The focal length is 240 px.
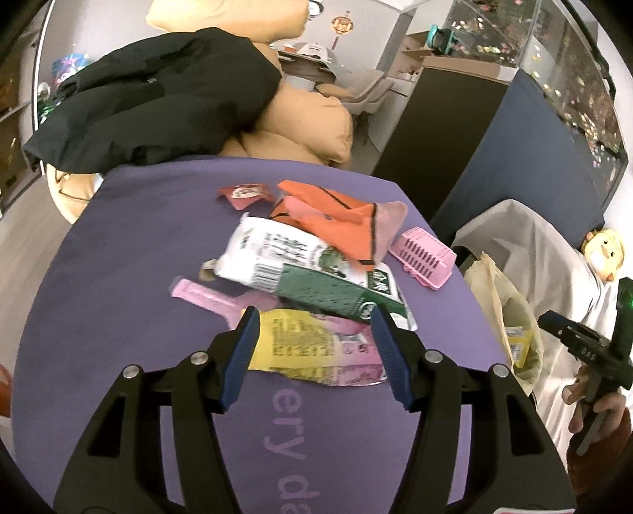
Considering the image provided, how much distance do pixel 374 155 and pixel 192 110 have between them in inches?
93.98

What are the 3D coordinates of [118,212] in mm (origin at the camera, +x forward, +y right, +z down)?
(224, -241, -49)

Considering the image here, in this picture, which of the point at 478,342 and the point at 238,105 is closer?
the point at 478,342

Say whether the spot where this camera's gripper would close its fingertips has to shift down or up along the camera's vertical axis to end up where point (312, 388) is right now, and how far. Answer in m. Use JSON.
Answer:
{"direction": "down", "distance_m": 0.066}

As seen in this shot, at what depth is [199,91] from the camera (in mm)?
380

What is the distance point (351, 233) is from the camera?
202mm

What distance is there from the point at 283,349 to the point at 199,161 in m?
0.316

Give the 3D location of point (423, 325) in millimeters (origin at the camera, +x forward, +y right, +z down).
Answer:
(230, 116, 77)

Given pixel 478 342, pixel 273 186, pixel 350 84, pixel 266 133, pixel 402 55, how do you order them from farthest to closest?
pixel 402 55, pixel 350 84, pixel 266 133, pixel 273 186, pixel 478 342

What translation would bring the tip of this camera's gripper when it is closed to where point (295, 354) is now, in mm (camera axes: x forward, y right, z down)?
(23, -12, 34)

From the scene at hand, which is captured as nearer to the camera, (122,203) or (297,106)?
(122,203)

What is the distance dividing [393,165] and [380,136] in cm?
214.3

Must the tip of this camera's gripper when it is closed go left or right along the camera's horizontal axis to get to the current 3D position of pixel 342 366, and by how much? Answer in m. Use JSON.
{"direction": "right", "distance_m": 0.021}

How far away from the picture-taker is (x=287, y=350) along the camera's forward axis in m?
0.154

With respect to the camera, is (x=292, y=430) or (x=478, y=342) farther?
(x=478, y=342)

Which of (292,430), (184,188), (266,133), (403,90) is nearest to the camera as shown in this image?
(292,430)

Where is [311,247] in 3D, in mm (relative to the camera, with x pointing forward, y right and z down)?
(205, -3, -4)

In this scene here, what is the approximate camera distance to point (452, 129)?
461 millimetres

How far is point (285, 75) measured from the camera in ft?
6.990

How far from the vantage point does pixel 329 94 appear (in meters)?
1.759

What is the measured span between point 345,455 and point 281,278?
13.9 centimetres

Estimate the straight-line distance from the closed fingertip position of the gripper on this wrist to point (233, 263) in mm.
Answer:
64

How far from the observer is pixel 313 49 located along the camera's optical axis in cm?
200.6

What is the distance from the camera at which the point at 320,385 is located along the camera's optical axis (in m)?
0.164

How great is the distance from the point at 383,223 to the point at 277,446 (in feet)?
0.643

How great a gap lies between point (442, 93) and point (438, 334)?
2.080ft

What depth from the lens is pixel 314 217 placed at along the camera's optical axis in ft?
0.718
